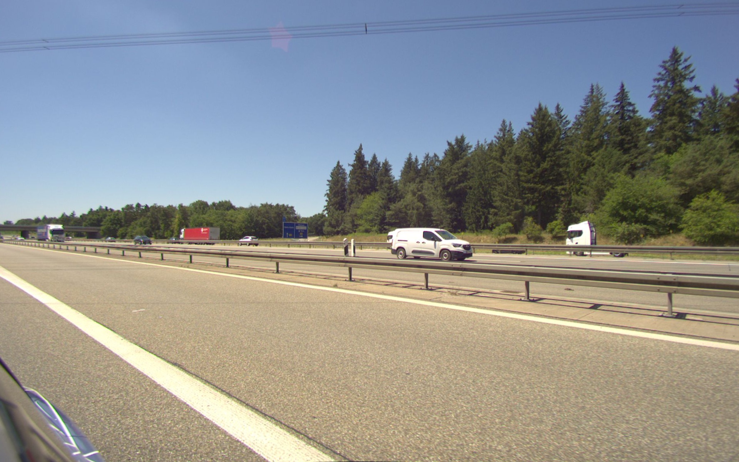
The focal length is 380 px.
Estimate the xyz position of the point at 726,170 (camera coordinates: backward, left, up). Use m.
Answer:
(-57.80, -54.55, 8.62)

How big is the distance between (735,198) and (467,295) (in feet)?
229

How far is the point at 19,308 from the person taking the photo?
851 centimetres

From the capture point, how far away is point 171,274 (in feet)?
53.5

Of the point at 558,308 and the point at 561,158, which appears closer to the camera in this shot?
the point at 558,308

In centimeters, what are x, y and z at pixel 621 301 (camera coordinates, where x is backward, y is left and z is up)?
(-898, -603, -164)

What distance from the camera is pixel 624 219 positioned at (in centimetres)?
5382

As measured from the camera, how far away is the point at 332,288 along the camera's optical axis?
37.7 ft

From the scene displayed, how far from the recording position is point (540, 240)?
204 feet

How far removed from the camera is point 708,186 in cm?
5836

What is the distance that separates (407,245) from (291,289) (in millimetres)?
12053

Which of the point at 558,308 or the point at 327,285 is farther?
the point at 327,285

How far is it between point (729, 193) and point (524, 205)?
30.8 meters

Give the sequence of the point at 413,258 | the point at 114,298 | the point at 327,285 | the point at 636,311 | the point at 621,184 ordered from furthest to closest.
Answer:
the point at 621,184 → the point at 413,258 → the point at 327,285 → the point at 114,298 → the point at 636,311

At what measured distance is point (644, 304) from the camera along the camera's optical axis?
28.6 feet

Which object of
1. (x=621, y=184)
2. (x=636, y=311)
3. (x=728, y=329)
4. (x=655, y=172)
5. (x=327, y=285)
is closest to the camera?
(x=728, y=329)

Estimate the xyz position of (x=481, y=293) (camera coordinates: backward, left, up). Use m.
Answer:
(-10.65, -3.27, -1.71)

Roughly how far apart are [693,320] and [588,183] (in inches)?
2989

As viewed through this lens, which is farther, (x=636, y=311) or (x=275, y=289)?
(x=275, y=289)

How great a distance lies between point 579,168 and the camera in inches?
3092

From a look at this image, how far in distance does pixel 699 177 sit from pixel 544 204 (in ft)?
81.6

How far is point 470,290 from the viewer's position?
1112cm

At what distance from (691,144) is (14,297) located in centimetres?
9731
